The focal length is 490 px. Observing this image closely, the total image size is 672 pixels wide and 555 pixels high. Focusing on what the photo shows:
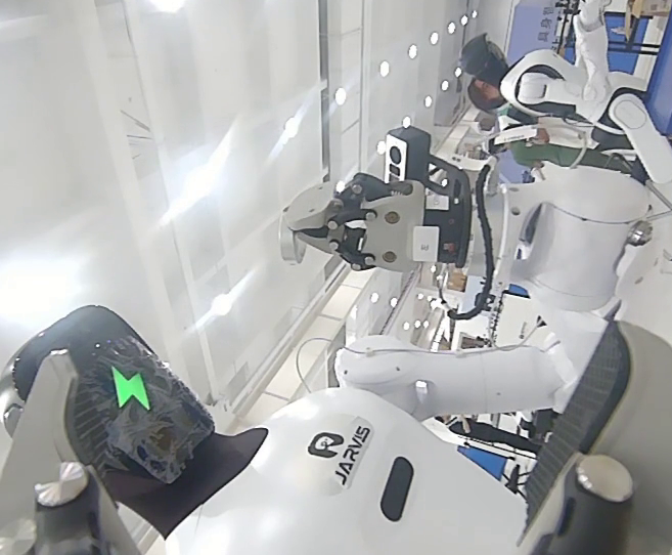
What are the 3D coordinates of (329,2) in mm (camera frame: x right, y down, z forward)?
(-12, -3293, 6118)

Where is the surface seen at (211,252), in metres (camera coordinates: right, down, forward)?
(-1.209, -0.264, 5.041)

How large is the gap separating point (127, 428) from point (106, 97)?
402.9cm

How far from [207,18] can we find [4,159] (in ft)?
7.729

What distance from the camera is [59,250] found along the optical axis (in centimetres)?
368.5

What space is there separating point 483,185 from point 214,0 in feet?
16.715

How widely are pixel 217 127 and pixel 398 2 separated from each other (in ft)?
13.153

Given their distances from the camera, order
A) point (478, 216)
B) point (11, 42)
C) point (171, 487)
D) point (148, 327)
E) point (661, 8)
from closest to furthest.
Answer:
point (478, 216), point (171, 487), point (661, 8), point (11, 42), point (148, 327)

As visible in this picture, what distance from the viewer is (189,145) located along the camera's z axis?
4667 millimetres

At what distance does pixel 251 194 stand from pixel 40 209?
2337 mm

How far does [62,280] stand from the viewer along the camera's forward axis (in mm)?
3728

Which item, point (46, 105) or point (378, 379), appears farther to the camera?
point (46, 105)

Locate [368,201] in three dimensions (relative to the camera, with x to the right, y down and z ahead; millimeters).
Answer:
(34, -64, 425)

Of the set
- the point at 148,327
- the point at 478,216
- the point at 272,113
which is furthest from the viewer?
the point at 272,113

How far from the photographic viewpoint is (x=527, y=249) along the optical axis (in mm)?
421

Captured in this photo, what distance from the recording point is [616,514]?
7.0 centimetres

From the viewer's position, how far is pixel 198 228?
4.881m

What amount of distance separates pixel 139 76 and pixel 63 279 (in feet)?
5.931

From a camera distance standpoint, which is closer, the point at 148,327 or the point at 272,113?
the point at 148,327

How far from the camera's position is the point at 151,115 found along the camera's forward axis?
4.255 metres

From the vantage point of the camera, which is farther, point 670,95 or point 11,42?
point 11,42

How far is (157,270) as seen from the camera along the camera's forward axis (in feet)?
14.590

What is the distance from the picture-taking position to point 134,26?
4008 millimetres
